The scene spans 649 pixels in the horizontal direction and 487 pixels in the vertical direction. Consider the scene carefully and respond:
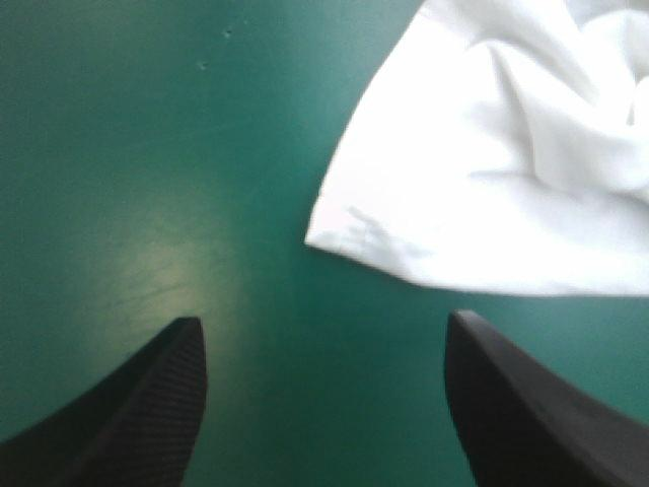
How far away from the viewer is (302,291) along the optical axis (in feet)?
0.57

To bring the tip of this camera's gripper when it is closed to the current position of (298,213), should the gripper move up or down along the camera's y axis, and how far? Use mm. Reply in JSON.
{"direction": "up", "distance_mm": 33}

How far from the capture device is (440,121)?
0.17 meters

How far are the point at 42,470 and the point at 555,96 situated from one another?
15.9 cm

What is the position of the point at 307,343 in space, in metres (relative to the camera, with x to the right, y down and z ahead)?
(-0.004, 0.044, 0.175)

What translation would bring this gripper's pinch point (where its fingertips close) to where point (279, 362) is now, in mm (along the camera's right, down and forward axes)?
(-16, 19, 57)

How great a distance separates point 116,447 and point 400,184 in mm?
119

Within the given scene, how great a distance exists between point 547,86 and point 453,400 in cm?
10.2

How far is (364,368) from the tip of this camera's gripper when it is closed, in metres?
0.06

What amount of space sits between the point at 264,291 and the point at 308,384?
0.118 ft

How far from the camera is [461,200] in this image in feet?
0.55

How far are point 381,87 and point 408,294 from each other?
2.79 inches

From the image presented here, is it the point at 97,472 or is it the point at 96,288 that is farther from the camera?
the point at 96,288

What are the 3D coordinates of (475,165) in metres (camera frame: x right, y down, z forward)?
(0.051, -0.017, 0.165)

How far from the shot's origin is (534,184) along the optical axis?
16.5 centimetres

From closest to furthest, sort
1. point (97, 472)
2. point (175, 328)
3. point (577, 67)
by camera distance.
point (97, 472) < point (175, 328) < point (577, 67)

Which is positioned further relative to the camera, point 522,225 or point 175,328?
point 522,225

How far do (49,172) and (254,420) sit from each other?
117mm

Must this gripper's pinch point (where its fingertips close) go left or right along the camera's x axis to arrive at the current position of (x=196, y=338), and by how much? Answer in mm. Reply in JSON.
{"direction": "left", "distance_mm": 29}

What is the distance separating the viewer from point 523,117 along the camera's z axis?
0.16 meters

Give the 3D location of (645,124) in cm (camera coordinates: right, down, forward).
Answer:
(9.8, -2.8, 15.3)

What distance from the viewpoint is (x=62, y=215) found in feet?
0.61

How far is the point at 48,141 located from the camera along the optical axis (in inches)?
7.35

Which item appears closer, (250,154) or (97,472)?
(97,472)

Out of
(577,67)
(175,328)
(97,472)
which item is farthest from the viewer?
(577,67)

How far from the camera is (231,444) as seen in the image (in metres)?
0.18

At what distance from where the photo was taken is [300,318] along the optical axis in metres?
0.17
